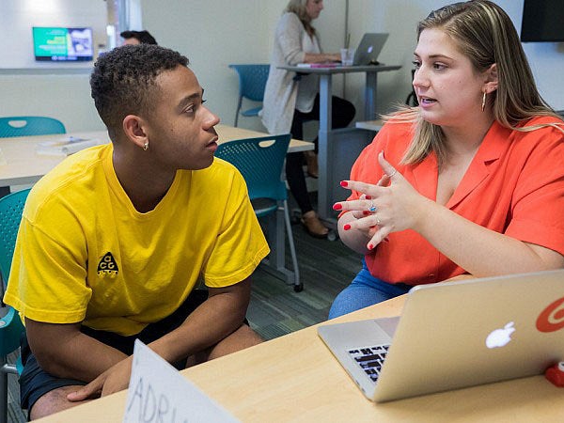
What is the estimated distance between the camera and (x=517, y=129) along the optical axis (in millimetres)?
1299

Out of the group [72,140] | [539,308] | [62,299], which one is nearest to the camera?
[539,308]

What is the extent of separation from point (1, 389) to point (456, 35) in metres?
1.38

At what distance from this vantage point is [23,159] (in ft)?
8.54

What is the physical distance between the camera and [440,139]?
1380 millimetres

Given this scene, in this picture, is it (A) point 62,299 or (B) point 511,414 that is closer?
(B) point 511,414

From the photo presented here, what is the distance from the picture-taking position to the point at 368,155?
146cm

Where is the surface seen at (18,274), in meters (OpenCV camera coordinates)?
(-0.54, 0.13, 1.21)

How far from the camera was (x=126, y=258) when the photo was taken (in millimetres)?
1232

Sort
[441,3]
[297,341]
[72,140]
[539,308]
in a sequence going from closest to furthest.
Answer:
[539,308] < [297,341] < [72,140] < [441,3]

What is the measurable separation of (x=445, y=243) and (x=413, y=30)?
11.3ft

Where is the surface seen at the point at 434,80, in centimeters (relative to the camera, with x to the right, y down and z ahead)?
(33, -28, 127)

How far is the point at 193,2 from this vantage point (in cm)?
451

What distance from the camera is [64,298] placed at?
45.0 inches

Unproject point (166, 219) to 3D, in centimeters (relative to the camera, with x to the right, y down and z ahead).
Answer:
(-25, 2, 127)

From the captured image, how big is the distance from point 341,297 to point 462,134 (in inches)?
18.8

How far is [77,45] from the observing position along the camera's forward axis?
13.9ft

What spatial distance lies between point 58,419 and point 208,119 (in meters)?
0.67

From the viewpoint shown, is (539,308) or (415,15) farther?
(415,15)

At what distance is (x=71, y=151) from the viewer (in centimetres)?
268

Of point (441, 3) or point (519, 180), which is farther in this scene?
point (441, 3)

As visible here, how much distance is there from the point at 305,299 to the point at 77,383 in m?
1.87

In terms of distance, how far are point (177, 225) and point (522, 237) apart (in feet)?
2.32
